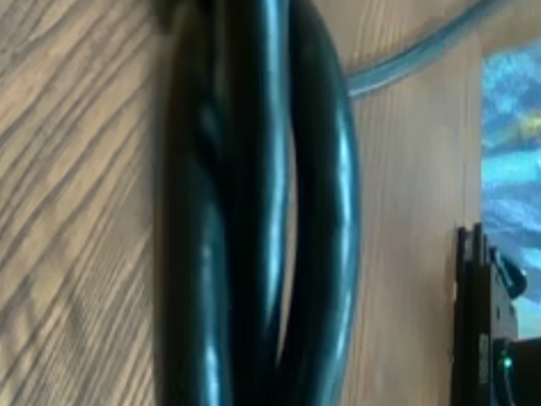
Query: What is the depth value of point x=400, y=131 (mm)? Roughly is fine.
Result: 545
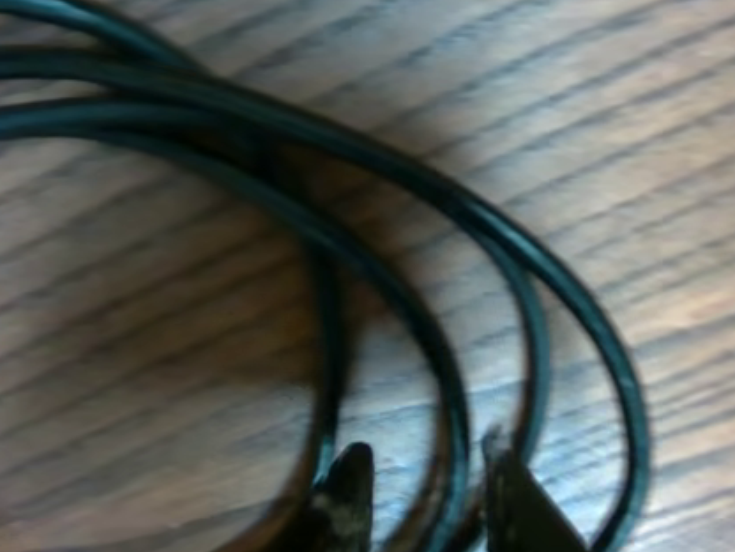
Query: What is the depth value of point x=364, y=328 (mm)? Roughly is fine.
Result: 107
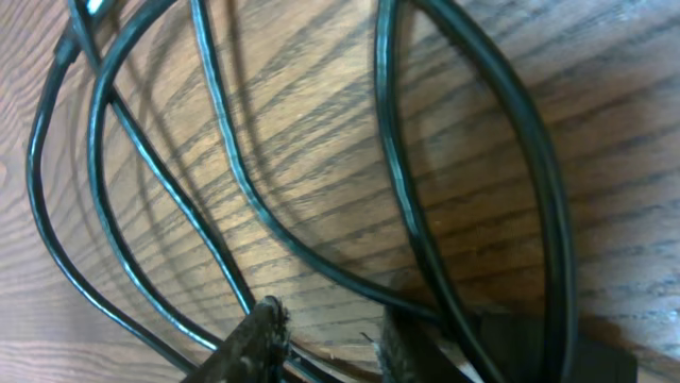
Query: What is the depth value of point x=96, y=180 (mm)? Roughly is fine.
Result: 147
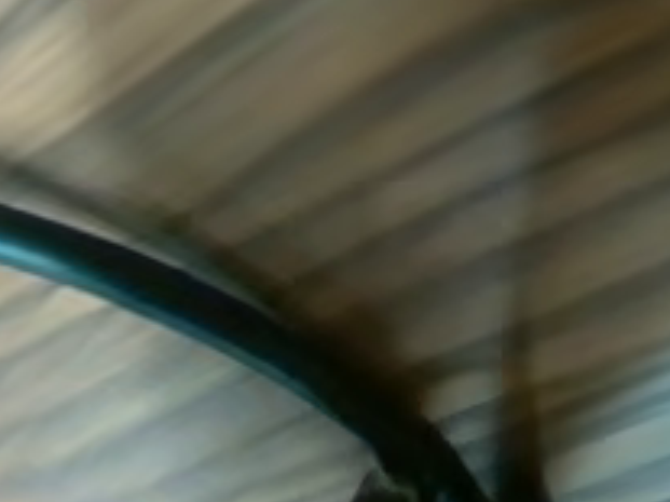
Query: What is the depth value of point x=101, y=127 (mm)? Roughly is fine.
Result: 74
